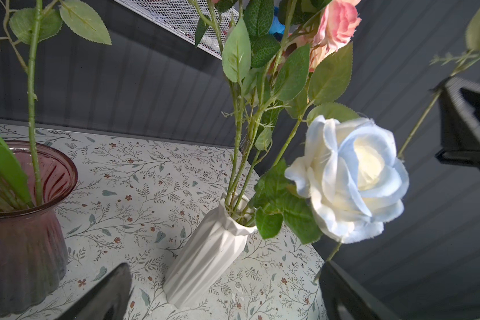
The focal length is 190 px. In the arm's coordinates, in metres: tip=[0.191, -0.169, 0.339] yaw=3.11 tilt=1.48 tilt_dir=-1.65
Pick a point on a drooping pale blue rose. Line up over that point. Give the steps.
Drooping pale blue rose: at (351, 179)
Going straight down, the gripper lands: below the picture
Offset right in the picture ≈ 0.053 m
Offset up in the picture ≈ 0.037 m
Picture right, in the arm's axes = (cos(yaw), sin(yaw)) = (cos(3.11), sin(3.11)) = (-1.000, 0.032)
Picture up, in the arm's axes = (-sin(yaw), cos(yaw)) = (-0.032, -1.000)
Move = offset right · picture right + offset up · picture up = 0.053 · (-1.000, 0.032) + 0.037 · (-0.032, -1.000) = (-0.054, -0.035) m
Target = tip + move = (0.191, -0.169) + (-0.054, -0.035) = (0.137, -0.204) m
Distance to move = √((-0.054)² + (-0.035)²) = 0.064 m
Lined up before moving (within 0.02 m)? 0.064 ≥ 0.02, so no
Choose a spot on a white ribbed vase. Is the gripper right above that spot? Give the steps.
White ribbed vase: at (209, 252)
Going straight down, the gripper lands: below the picture
Offset right in the picture ≈ 0.059 m
Offset up in the picture ≈ 0.125 m
Picture right, in the arm's axes = (cos(yaw), sin(yaw)) = (cos(3.11), sin(3.11)) = (-1.000, 0.032)
Picture up, in the arm's axes = (-sin(yaw), cos(yaw)) = (-0.032, -1.000)
Move = offset right · picture right + offset up · picture up = 0.059 · (-1.000, 0.032) + 0.125 · (-0.032, -1.000) = (-0.063, -0.123) m
Target = tip + move = (0.191, -0.169) + (-0.063, -0.123) = (0.128, -0.292) m
Distance to move = √((-0.063)² + (-0.123)²) = 0.138 m
Lined up (within 0.02 m)? 0.138 ≥ 0.02, so no
